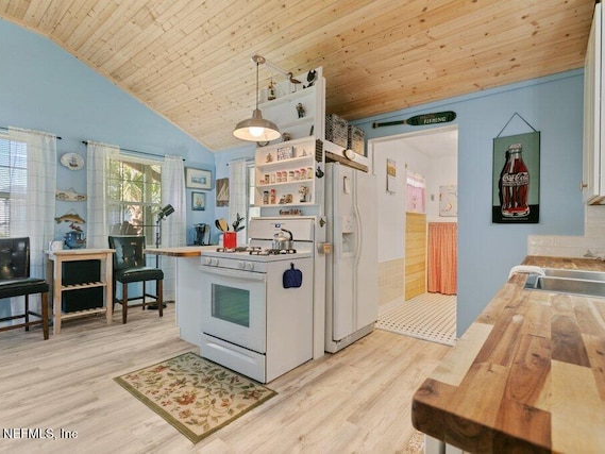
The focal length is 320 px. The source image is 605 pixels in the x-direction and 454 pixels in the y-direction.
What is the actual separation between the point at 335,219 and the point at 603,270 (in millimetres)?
1798

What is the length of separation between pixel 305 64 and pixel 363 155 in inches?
46.0

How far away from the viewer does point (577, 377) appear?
0.57 metres

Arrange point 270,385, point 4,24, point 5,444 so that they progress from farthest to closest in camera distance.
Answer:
point 4,24
point 270,385
point 5,444

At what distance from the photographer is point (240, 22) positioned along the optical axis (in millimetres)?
2842

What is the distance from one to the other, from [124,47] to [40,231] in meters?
2.31

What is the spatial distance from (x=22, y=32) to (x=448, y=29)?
445 cm

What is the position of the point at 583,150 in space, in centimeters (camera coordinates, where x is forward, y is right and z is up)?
(245, 215, 59)

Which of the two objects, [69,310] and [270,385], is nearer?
[270,385]

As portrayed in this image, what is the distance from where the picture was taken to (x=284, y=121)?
3.12 metres

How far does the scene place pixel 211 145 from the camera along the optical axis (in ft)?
17.2

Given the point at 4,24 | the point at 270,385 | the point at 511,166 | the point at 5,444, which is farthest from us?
the point at 4,24

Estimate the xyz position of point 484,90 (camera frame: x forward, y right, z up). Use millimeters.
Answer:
(2984, 1700, 1276)

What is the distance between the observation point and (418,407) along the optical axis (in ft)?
1.57

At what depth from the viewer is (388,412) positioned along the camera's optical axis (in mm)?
1984

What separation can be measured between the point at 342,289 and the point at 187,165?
3476mm

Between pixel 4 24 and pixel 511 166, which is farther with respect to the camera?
pixel 4 24

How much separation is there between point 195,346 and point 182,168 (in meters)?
2.87

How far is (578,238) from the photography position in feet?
8.48

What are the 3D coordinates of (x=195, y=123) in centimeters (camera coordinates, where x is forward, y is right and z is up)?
(474, -162, 155)

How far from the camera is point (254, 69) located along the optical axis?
3.38m

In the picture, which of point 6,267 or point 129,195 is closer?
point 6,267

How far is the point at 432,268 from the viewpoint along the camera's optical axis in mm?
5514
